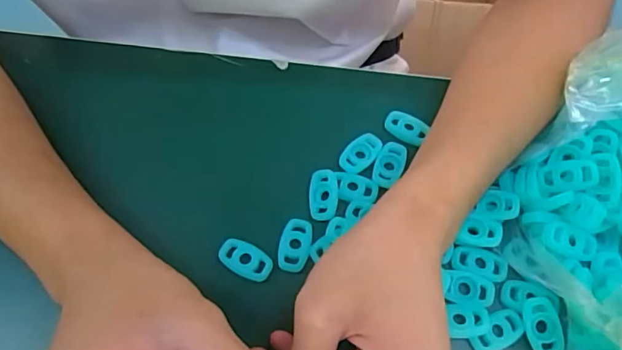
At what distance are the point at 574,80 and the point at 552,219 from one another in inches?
3.21

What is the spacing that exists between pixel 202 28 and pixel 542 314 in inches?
13.14

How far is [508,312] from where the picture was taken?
276 mm

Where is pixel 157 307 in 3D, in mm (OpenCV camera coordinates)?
(-66, 57, 212)

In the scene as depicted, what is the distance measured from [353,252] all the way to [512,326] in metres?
0.118

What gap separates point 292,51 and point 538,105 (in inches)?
8.45

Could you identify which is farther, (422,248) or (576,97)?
(576,97)

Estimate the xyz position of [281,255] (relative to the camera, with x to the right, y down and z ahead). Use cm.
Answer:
(-1.8, 4.7, 28.9)

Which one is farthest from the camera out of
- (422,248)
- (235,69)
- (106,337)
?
(235,69)

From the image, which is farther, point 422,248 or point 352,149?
point 352,149

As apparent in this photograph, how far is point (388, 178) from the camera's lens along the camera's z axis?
12.34 inches

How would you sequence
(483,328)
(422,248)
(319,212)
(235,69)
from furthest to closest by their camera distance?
(235,69) → (319,212) → (483,328) → (422,248)

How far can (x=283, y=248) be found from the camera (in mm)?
290

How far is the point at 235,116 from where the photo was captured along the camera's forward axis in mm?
352

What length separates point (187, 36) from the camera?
42.2 cm

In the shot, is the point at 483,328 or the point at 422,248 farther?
the point at 483,328

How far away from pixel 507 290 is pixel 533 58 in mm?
137

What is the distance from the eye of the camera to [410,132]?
33.3 centimetres

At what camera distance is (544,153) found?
300 mm

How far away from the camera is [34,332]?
0.881 ft

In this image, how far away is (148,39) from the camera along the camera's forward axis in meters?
0.417

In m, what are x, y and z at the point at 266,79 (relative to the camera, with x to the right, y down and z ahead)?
(-0.033, -0.070, 0.360)

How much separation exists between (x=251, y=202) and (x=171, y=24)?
17.6 cm
